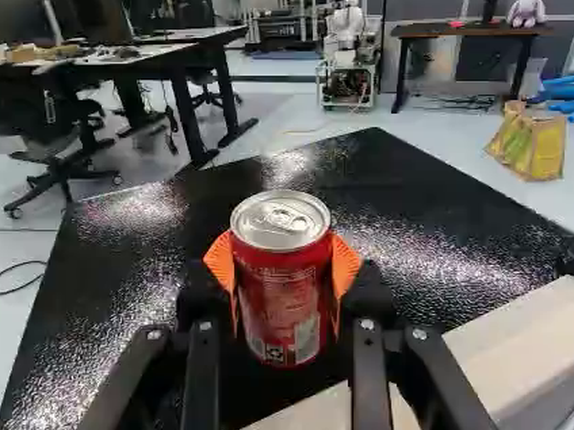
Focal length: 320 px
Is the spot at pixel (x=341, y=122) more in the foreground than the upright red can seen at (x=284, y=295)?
no
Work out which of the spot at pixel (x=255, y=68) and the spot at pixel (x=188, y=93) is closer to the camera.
the spot at pixel (x=188, y=93)
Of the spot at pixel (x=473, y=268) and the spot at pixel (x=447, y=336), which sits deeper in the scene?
the spot at pixel (x=473, y=268)
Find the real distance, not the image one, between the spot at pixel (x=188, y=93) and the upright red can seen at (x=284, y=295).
about 2.06 m
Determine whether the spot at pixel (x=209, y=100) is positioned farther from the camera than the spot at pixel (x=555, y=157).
yes
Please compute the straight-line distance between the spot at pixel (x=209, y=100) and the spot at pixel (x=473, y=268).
about 3.39 m
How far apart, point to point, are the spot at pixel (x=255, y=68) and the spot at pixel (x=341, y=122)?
about 2.64 m
